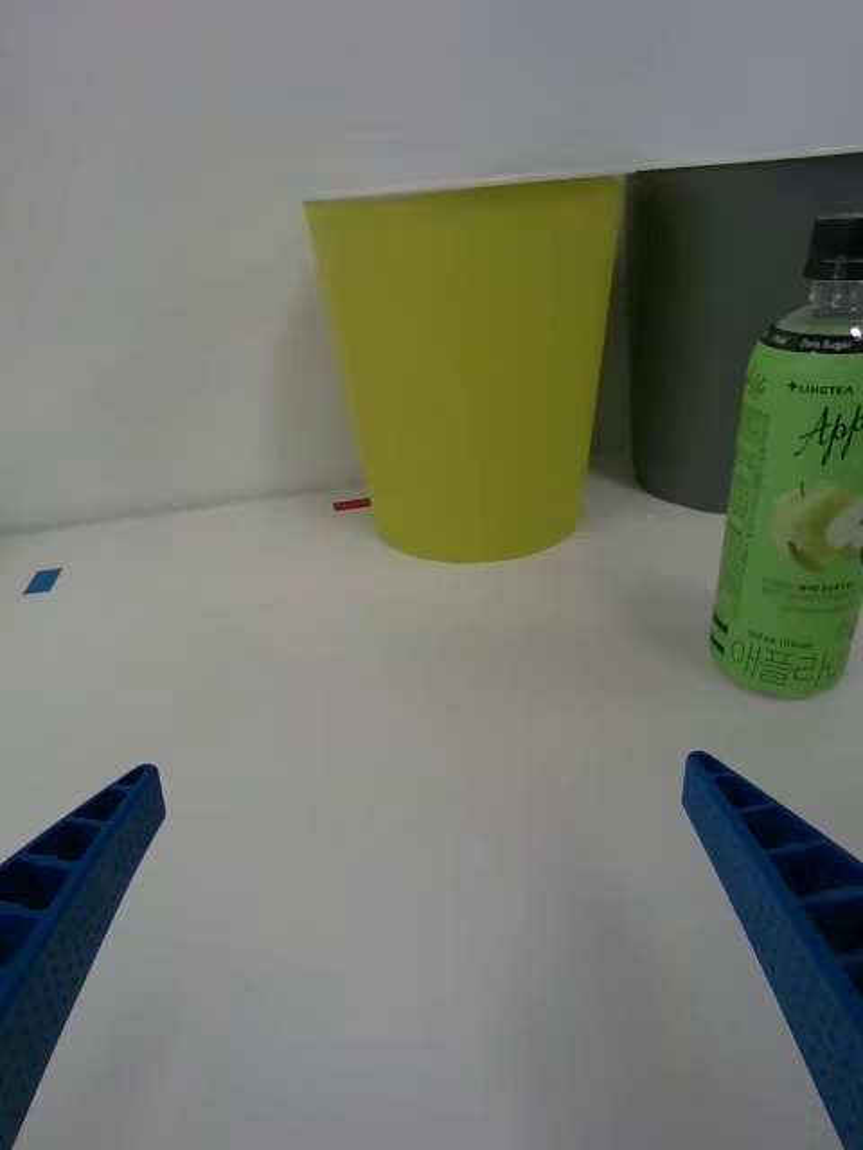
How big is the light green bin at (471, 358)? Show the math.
Physical span ≈ 22.5 cm
Edge pixels: (464, 190), (498, 560)
Apparent span = √((498 - 464)² + (560 - 190)²) = 372 px
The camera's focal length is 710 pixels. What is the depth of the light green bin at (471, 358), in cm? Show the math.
Depth = focal length × physical span / apparent span = 710 × 22.5 / 372 = 42.9 cm
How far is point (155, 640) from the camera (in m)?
0.428
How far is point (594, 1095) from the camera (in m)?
0.188
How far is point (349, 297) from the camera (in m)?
0.409
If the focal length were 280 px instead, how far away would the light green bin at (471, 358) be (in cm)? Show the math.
Depth = focal length × physical span / apparent span = 280 × 22.5 / 372 = 16.9 cm
